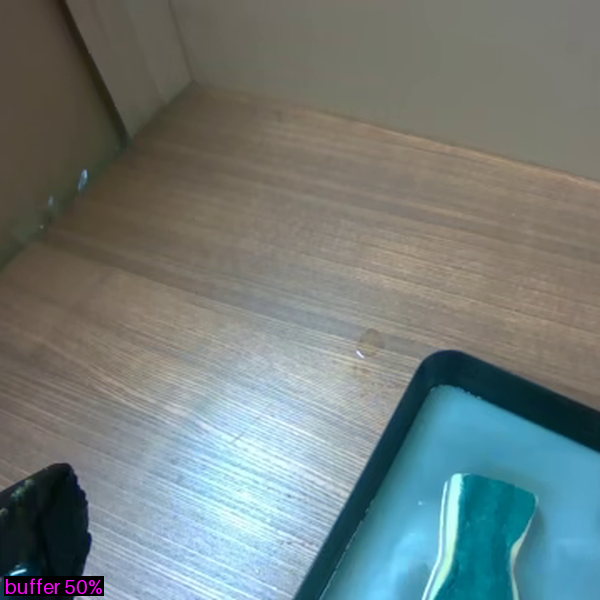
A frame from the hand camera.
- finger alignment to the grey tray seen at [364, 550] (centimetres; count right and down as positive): [0.6, 22.8]
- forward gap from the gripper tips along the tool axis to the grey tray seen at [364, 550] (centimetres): 17.3
